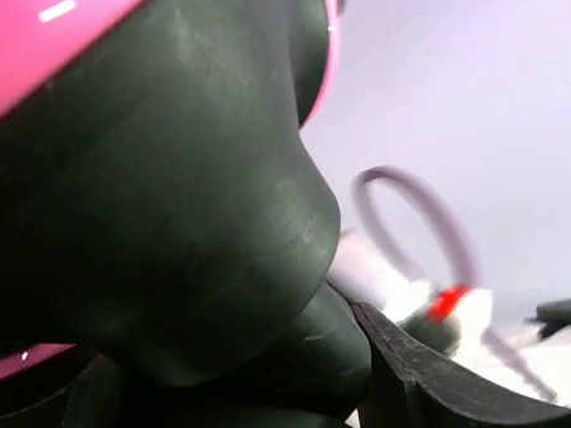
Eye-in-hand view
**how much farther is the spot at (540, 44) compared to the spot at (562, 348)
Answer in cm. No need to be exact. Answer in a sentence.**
Depth difference is 20 centimetres.

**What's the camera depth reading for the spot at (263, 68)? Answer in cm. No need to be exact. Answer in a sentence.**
I'd estimate 7 centimetres.

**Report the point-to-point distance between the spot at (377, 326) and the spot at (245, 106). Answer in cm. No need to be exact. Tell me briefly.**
roughly 8 centimetres

